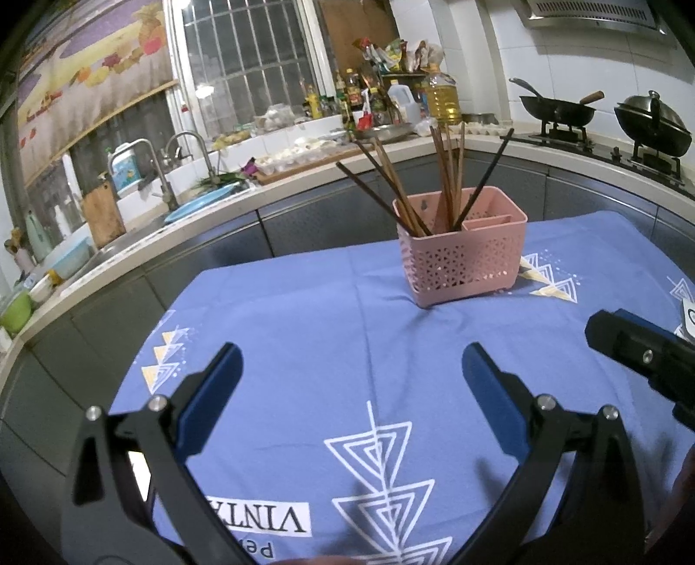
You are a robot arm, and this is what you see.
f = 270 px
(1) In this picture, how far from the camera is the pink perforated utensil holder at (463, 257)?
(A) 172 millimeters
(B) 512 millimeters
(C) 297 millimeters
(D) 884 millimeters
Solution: C
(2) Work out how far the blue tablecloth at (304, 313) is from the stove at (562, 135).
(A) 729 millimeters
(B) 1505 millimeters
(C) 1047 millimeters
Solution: C
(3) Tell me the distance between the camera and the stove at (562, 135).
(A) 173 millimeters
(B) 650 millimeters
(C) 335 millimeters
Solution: B
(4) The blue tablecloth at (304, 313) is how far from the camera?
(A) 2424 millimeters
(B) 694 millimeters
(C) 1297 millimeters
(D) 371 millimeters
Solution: D
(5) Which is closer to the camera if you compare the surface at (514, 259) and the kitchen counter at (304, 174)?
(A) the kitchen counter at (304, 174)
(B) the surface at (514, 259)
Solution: B
